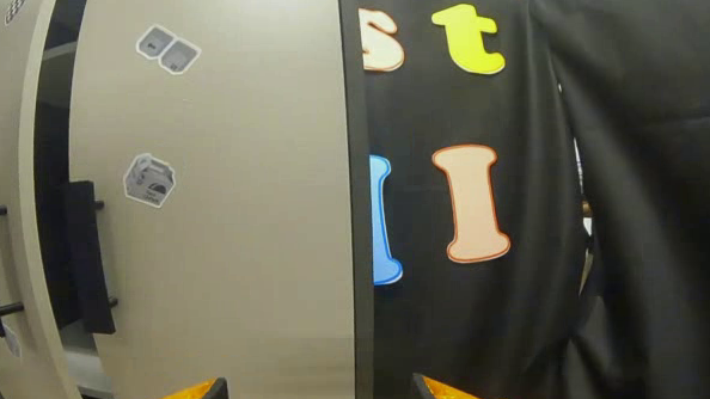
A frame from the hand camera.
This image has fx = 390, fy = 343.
(1) Now determine: pixel (x=530, y=110) or pixel (x=246, y=186), which is farther from the camera?
Solution: pixel (x=530, y=110)
(2) Now determine: pixel (x=104, y=94) or pixel (x=415, y=364), which is farther from the camera?
Solution: pixel (x=415, y=364)
(3) Now determine: pixel (x=401, y=157) or pixel (x=129, y=366), which is farther from the camera?
Solution: pixel (x=401, y=157)
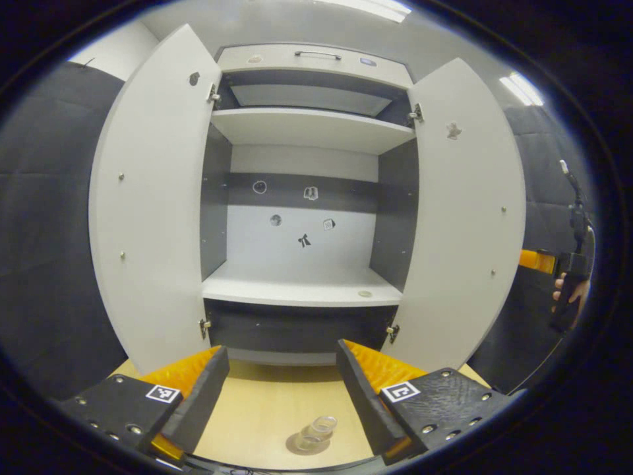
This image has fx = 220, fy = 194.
(4) Now determine: the cabinet seen at (x=308, y=277) or the round coaster seen at (x=365, y=294), which is farther from the camera?
Solution: the cabinet
(5) Now determine: pixel (x=304, y=318) or pixel (x=401, y=173), which is farther from the camera?
Solution: pixel (x=304, y=318)
(6) Now determine: pixel (x=270, y=139) or pixel (x=366, y=310), which is farther from the camera?
Solution: pixel (x=366, y=310)
